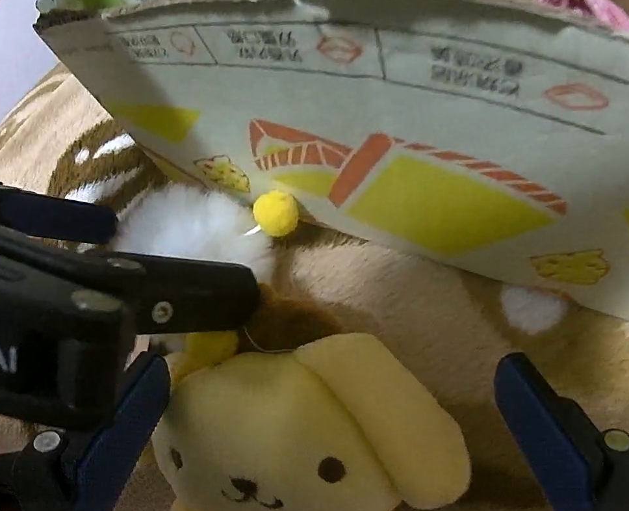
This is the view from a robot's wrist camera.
1. Find the depth of the spot at pixel <435, 471>.
a. 17.8 centimeters b. 78.2 centimeters c. 37.3 centimeters d. 8.5 centimeters
d
2. How far would I have to move to get from the spot at pixel <158, 11> to the spot at pixel <549, 205> in a straight line?
a. 9.7 centimeters b. 18.0 centimeters
a
3. From this vantage point, how far off is the spot at pixel <147, 95>?
a. 5.8 centimeters b. 20.9 centimeters c. 11.0 centimeters
c
4. Estimate how far from the lens the spot at pixel <549, 205> is.
a. 2.7 centimeters b. 7.9 centimeters c. 4.7 centimeters d. 13.5 centimeters
b
5. farther from camera: the spot at pixel <158, 11> than the spot at pixel <276, 427>?
a. No b. Yes
a
6. What depth does the camera see the spot at pixel <109, 39> at?
a. 12.8 centimeters b. 18.8 centimeters c. 8.7 centimeters d. 27.7 centimeters
c
7. Give me the depth of the spot at pixel <145, 15>.
a. 1.7 centimeters b. 4.5 centimeters c. 2.8 centimeters d. 7.3 centimeters
d
8. Between the spot at pixel <435, 471> and the spot at pixel <109, 39>, what's the distance?
a. 9.8 centimeters b. 14.0 centimeters c. 19.9 centimeters d. 28.3 centimeters
b
